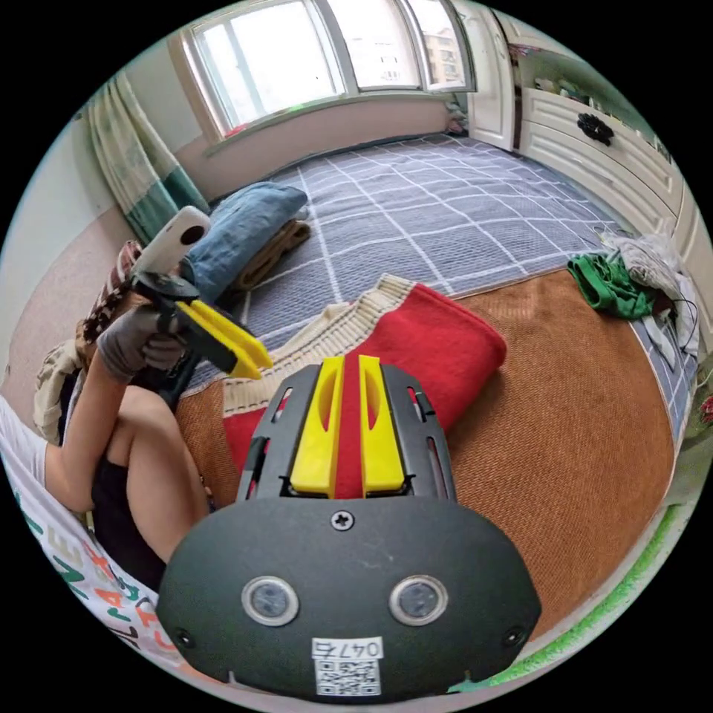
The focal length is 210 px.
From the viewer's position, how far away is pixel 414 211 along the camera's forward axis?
54.5 cm

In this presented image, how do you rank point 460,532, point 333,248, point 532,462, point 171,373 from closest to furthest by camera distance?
point 460,532 → point 532,462 → point 171,373 → point 333,248

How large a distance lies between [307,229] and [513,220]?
2.116 feet

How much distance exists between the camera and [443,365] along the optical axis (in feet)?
0.872

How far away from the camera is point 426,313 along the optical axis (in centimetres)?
31.2

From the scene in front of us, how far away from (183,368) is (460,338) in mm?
549

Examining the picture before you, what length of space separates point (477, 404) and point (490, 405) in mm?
21

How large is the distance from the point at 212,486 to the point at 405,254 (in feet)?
2.060

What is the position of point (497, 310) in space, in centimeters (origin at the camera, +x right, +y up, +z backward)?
(26.4, 10.1, -34.0)

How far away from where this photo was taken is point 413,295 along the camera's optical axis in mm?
332

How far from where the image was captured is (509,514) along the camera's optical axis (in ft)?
0.648

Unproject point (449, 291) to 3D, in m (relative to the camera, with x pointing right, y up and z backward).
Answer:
(0.178, 0.143, -0.377)

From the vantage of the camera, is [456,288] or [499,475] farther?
[456,288]

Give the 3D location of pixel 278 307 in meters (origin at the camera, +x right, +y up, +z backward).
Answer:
(-0.178, 0.125, -0.429)

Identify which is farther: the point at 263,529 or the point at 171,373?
the point at 171,373

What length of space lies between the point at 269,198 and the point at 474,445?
67.9 centimetres

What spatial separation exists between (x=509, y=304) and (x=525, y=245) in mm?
259

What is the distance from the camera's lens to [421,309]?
0.318m

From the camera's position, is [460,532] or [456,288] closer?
[460,532]

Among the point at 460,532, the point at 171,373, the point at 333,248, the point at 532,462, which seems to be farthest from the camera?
the point at 333,248

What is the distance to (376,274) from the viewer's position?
16.53 inches

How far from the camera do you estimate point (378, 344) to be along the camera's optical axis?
31.7 cm

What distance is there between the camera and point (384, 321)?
32.5 cm
